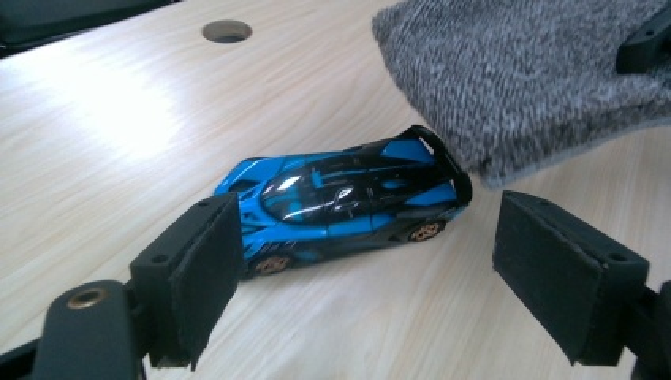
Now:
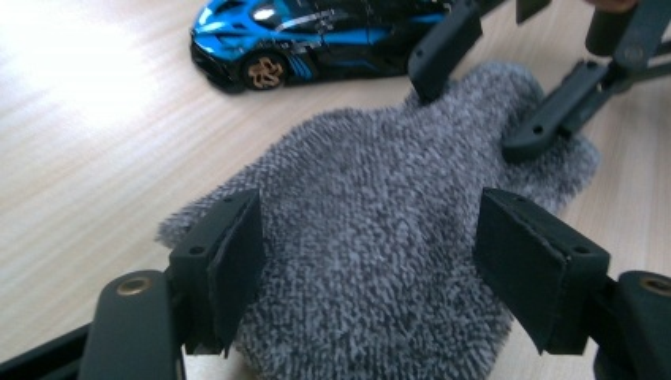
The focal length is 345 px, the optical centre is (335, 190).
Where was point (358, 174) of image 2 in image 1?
out of view
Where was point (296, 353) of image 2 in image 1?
out of view
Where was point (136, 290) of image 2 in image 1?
on the gripper
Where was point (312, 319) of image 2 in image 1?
out of view
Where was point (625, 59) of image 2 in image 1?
moved
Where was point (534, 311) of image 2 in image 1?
on the gripper
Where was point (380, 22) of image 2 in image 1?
[384, 209]
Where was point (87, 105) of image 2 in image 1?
hidden
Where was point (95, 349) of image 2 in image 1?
on the gripper
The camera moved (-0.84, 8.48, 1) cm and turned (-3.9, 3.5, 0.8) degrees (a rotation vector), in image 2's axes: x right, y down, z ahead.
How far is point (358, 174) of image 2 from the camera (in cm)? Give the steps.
In image 1: out of view, so can't triangulate
Depth ≈ 10.3 cm
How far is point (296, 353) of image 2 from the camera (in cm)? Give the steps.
In image 1: out of view, so can't triangulate
Depth ≈ 7.8 cm
